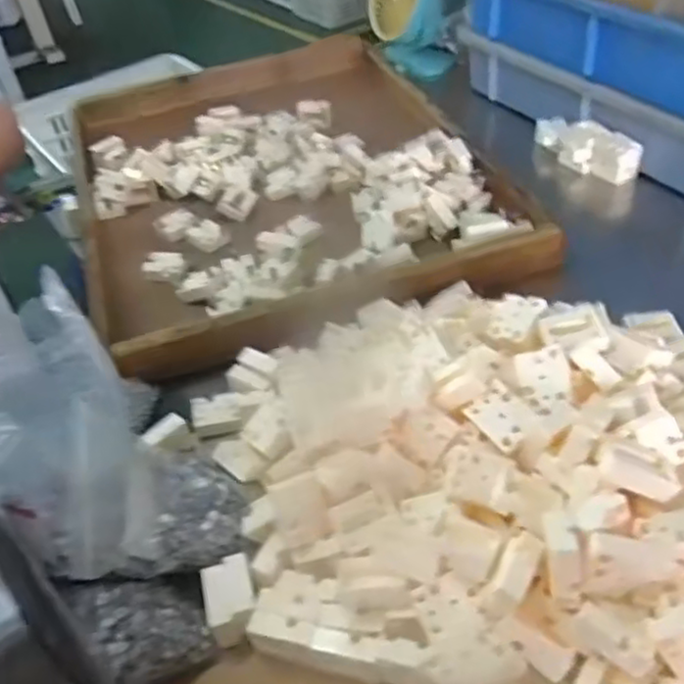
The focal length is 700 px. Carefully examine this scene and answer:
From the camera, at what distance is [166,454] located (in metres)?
0.44

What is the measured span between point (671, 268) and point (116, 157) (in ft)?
1.95

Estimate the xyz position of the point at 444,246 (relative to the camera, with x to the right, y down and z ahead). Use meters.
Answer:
(0.095, -0.089, 0.648)

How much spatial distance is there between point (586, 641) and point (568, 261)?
54.7 cm

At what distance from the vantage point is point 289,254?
605mm

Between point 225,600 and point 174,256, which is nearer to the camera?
point 225,600

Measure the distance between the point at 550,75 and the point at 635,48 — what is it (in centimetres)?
12.6

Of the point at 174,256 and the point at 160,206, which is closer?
the point at 174,256

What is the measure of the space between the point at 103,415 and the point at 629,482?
29.2 centimetres

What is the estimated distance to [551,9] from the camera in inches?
27.80

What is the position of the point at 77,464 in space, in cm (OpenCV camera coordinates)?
(-14.4, 6.7, 38.1)

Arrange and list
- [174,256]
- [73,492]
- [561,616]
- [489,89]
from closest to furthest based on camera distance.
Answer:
[561,616], [73,492], [174,256], [489,89]

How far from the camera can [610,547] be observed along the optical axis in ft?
1.05

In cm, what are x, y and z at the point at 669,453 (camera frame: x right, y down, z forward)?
(16.9, 5.7, 36.0)

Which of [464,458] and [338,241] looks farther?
[338,241]

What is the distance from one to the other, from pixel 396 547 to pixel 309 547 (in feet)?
0.19

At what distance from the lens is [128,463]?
16.56 inches

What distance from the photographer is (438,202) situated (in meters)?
0.64

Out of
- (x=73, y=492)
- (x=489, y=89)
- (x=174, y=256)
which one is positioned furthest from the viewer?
(x=489, y=89)

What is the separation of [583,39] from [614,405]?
459 millimetres

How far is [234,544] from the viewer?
0.41 metres

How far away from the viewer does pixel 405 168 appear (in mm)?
675

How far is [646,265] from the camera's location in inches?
28.87
